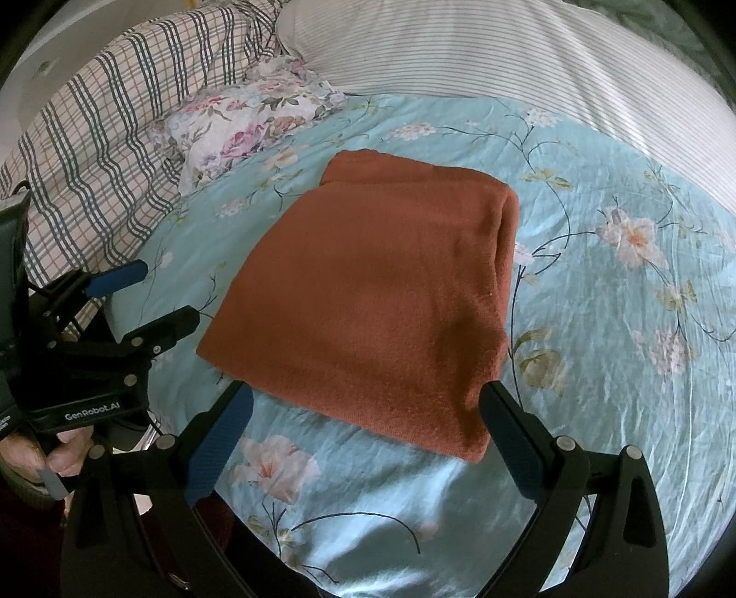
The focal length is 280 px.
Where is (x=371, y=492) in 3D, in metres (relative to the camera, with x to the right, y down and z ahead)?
(0.004, 0.121, 0.153)

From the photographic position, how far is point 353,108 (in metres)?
0.503

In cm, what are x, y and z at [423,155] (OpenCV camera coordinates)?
(8.3, -21.4, 36.6)

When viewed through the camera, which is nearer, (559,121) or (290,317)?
(290,317)

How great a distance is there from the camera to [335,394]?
0.173 m

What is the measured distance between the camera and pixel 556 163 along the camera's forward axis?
30.3 centimetres

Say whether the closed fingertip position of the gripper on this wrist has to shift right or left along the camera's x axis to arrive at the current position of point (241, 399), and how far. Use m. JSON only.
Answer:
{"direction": "left", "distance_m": 0.049}

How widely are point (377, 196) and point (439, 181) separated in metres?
0.069

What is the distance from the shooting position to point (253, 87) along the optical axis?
1.578 ft

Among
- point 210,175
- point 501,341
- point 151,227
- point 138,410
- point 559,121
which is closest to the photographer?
point 138,410

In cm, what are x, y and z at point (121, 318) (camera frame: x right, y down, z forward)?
(-36.2, 2.2, 30.5)

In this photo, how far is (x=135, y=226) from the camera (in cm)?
40.7

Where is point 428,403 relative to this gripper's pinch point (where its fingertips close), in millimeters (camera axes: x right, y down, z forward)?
(37, 24, 32)

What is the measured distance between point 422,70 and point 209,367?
62.0 centimetres

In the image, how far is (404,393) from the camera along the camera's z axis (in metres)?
0.167

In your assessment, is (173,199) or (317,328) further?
(173,199)

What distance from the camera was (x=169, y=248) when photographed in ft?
1.245

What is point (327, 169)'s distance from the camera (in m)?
0.358

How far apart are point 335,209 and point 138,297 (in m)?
0.323

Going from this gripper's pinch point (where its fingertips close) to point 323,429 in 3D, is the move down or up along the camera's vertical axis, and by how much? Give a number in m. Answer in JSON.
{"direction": "down", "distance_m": 0.051}

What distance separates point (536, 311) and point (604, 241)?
149 millimetres

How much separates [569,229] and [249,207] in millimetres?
429

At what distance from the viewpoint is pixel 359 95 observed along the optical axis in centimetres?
54.5

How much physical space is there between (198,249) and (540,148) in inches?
20.77

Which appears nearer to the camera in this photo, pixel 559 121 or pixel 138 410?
pixel 138 410

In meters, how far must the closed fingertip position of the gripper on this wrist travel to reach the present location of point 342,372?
0.054

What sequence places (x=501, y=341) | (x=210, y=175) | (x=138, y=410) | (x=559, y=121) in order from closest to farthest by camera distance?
(x=138, y=410), (x=501, y=341), (x=559, y=121), (x=210, y=175)
